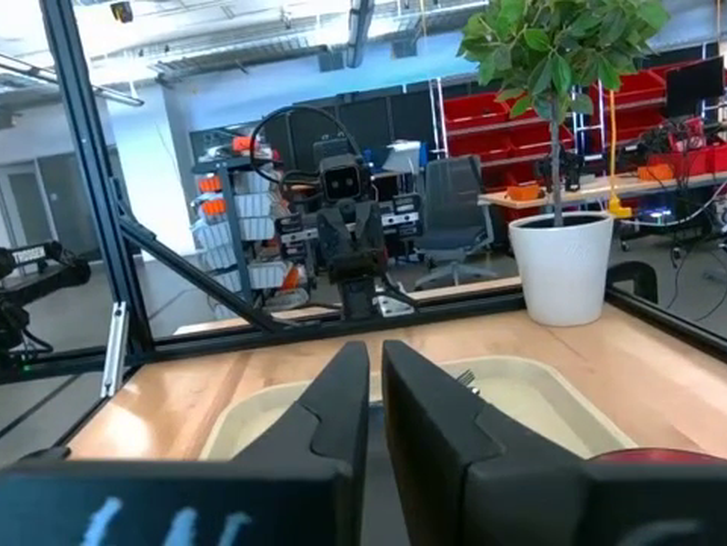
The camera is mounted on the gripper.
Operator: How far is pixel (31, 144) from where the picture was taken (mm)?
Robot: 4533 millimeters
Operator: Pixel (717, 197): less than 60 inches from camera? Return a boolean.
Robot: false
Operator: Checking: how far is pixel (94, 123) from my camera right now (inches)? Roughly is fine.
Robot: 28 inches
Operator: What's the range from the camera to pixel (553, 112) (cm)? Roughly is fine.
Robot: 62 centimeters
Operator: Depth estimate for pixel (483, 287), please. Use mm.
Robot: 878 millimeters
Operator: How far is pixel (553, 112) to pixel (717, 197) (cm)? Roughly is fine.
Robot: 327 centimeters
